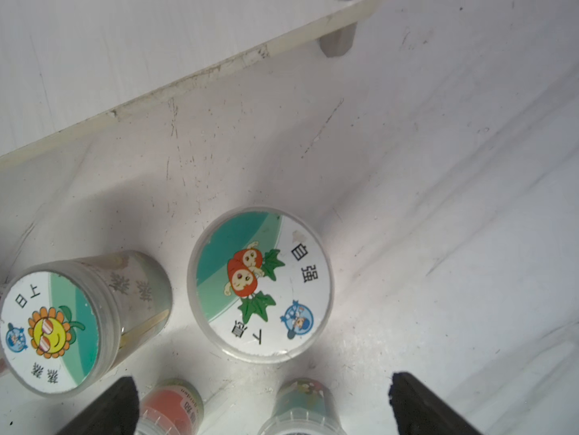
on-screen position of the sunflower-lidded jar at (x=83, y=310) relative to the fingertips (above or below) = above
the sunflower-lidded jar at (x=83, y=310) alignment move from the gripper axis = 11.3 centimetres left, 2.7 centimetres down
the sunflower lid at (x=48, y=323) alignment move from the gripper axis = 14.0 centimetres left, 3.8 centimetres down
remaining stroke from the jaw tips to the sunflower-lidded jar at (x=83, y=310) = 6.9 centimetres
